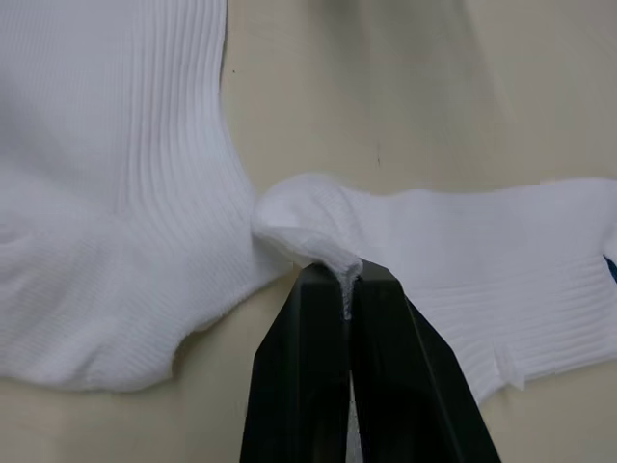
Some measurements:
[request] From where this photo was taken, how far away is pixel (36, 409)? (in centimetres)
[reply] Estimated at 9.7 centimetres.
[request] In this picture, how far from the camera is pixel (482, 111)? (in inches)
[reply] Close to 7.7 inches.
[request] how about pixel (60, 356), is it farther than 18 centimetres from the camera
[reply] no
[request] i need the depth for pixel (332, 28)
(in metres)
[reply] Its depth is about 0.176 metres.
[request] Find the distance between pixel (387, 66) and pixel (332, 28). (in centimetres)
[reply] It's about 3.2 centimetres.
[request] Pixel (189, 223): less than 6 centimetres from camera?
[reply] no
